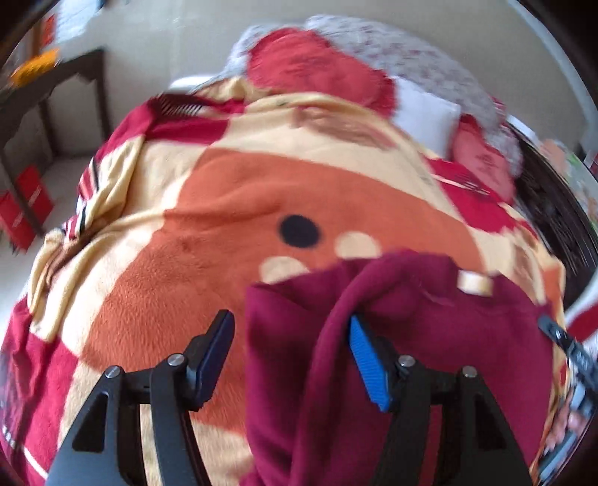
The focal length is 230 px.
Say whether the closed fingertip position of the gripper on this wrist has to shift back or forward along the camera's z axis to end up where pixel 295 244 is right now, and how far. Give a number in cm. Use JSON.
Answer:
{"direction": "forward", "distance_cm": 4.9}

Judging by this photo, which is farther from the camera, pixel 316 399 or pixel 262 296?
pixel 262 296

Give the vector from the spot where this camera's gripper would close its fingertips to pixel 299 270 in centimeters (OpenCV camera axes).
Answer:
(0.8, -2.3, 4.5)

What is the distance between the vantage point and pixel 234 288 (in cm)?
15.8

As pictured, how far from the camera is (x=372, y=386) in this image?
0.074 m

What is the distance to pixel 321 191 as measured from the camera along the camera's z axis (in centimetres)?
19.5

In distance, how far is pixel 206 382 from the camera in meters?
0.071

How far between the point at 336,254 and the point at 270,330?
8.4cm

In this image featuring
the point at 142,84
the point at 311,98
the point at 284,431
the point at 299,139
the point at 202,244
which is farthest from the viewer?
the point at 142,84

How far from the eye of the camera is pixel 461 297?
162 millimetres

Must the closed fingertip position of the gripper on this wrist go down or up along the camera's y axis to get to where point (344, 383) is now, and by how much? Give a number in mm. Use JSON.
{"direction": "down", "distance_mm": 36}

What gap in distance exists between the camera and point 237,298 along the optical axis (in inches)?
6.11

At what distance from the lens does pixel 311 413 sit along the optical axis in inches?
3.89

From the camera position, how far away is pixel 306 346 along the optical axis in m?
0.123

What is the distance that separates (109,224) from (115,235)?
19mm

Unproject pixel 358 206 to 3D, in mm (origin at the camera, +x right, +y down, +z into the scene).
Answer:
(62, -44, 194)

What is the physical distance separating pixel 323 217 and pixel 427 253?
0.323ft

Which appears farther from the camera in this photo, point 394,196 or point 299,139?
point 299,139

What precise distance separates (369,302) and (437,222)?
148mm

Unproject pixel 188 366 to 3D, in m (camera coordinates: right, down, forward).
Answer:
(-0.036, 0.040, 0.070)

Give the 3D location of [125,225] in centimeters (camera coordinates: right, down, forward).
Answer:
(-14.5, -2.6, 16.5)

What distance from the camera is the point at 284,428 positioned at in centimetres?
9.8

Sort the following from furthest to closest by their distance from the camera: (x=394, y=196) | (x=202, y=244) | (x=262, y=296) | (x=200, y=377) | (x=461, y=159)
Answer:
(x=461, y=159)
(x=394, y=196)
(x=202, y=244)
(x=262, y=296)
(x=200, y=377)

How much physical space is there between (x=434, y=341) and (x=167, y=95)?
1.472 feet

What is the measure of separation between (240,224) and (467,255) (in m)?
0.229

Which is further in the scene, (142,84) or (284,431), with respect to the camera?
(142,84)

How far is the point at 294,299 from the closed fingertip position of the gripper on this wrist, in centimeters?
1.6
